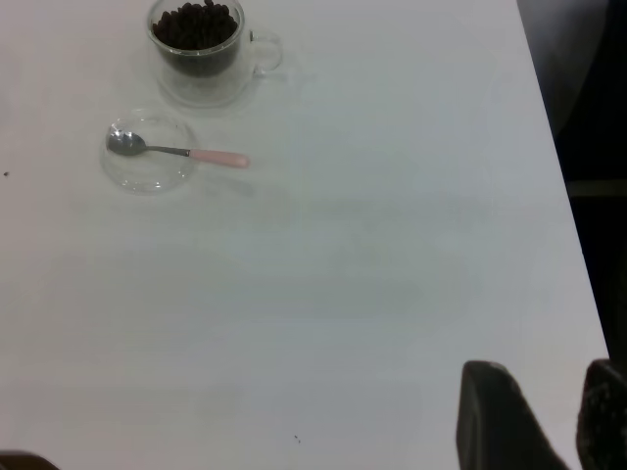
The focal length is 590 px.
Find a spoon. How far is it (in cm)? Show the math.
Location: (127, 144)
Endpoints: (108, 139), (245, 167)
Apparent size = √((245 - 108)² + (167 - 139)²) = 140 px
Physical size ≈ 12.9 cm
Distance from the camera = focal length · physical size / apparent size = 590 · 12.9 / 140 = 54.4 cm
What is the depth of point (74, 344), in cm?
46.2
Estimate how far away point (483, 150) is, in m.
0.566
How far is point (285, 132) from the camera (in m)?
0.568
